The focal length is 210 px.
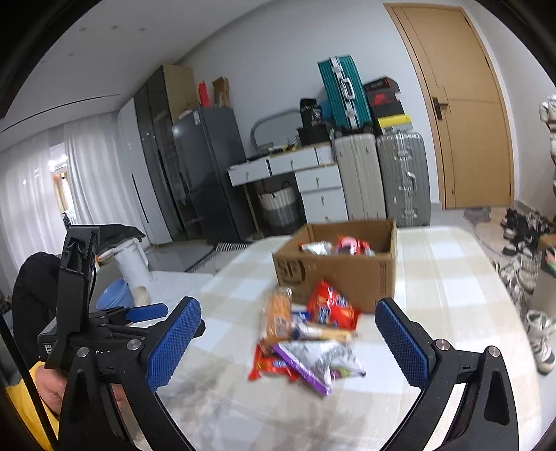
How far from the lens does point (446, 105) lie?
1546 mm

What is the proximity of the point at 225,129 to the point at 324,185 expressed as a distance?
4.756 ft

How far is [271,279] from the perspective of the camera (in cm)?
52.6

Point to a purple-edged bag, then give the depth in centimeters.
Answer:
(313, 361), 22.8 centimeters

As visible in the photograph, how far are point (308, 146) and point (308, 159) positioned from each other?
0.129 meters

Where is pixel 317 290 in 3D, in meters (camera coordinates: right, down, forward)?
(0.050, 0.084, 0.347)

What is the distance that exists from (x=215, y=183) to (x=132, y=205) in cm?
216.6

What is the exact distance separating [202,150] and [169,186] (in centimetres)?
94.1

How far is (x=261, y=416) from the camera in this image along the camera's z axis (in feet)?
0.659

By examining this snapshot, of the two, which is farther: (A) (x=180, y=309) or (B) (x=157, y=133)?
(B) (x=157, y=133)

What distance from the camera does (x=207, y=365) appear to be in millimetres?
295

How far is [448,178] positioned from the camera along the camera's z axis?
190.1 cm

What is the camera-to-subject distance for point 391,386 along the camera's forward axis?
196mm

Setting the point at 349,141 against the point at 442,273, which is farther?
the point at 349,141

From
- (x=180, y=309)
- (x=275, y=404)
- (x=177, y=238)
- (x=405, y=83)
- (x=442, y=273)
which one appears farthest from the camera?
(x=177, y=238)

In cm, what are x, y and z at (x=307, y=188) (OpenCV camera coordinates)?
(19.3, -50.4, 203.2)

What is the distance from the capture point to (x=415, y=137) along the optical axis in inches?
54.61

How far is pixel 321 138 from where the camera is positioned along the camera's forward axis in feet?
5.995
